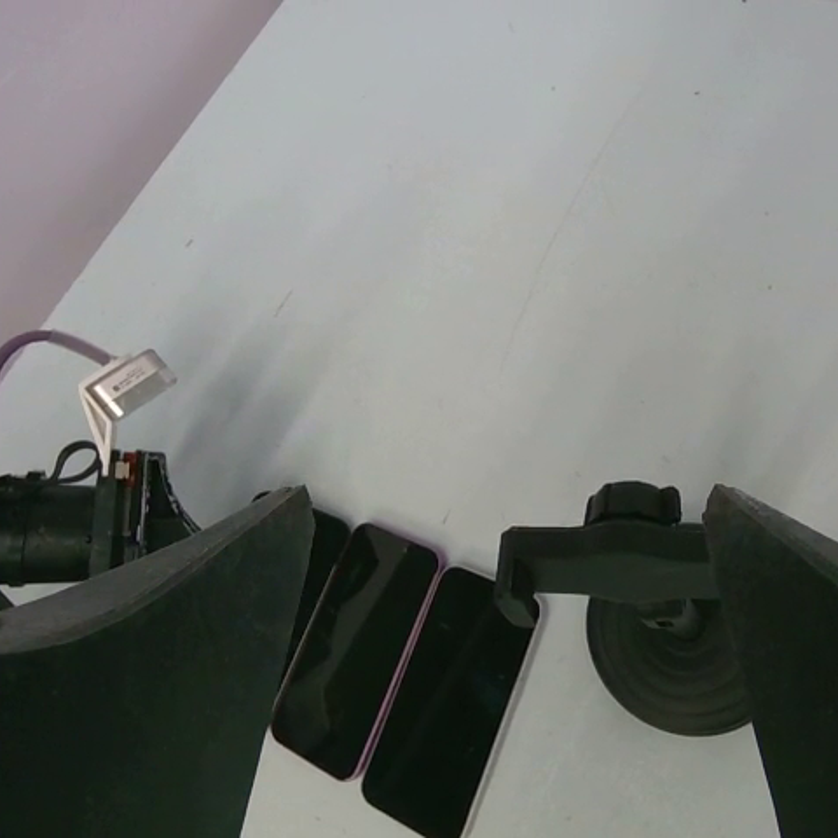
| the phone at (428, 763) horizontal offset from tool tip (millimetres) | 47 left |
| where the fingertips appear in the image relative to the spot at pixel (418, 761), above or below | above |
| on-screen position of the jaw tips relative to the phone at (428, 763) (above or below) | above |
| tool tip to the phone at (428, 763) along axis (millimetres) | 13 |
